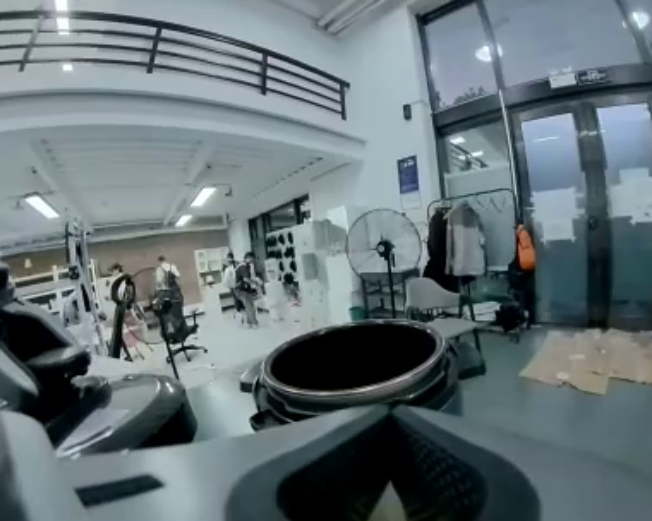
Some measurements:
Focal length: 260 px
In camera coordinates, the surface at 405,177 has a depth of 3076mm.
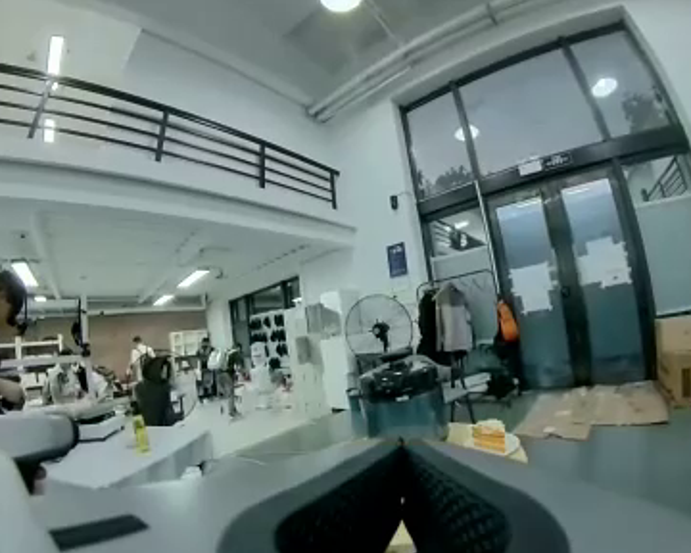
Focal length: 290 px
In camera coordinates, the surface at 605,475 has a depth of 1024mm.
